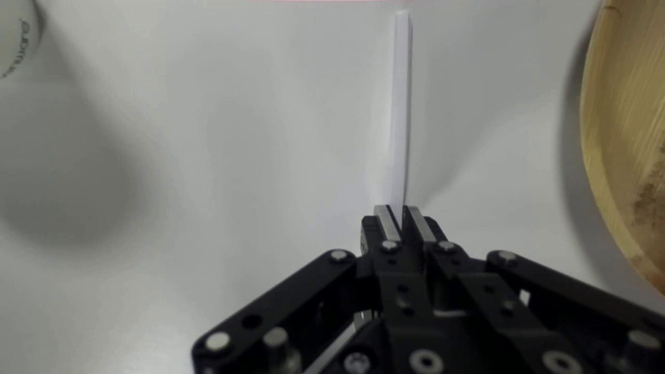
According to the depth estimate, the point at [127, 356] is 19.7 cm from the camera.
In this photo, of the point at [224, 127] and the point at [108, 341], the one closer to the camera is the point at [224, 127].
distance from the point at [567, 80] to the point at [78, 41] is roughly 21.3 cm
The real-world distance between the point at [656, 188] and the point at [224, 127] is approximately 20.8 cm.
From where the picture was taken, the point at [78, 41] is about 14.9 cm away.
